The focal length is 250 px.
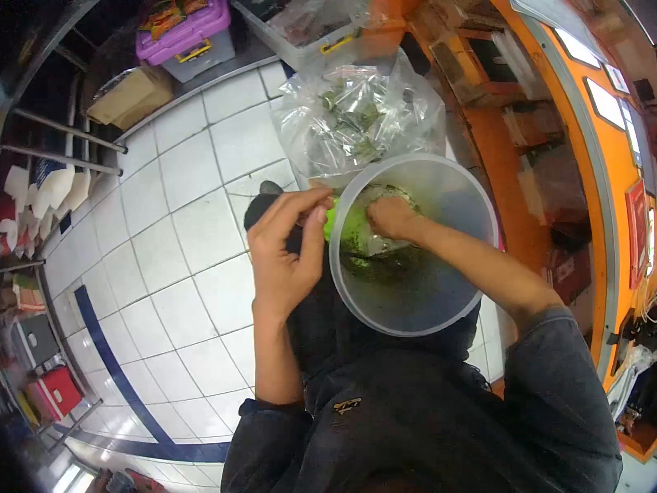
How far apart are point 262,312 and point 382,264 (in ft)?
1.117

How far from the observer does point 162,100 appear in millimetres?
839

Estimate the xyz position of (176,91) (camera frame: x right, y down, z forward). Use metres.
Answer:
(-0.739, -0.721, 0.869)

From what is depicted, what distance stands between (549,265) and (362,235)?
82.9 centimetres

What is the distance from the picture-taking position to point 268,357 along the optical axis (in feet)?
0.944

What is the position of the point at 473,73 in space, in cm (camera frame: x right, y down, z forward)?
(44.5, -55.4, 56.5)

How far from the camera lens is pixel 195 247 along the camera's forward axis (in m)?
0.980

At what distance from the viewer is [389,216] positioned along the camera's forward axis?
1.398 ft

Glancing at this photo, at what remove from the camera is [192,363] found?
3.341 feet

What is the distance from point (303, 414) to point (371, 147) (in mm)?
467

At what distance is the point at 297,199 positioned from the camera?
221mm

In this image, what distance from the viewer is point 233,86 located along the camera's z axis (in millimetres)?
973

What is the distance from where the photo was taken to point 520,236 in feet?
2.407

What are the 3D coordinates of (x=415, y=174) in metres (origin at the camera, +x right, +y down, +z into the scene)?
(0.193, -0.164, 0.531)

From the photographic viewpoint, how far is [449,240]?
35.0cm
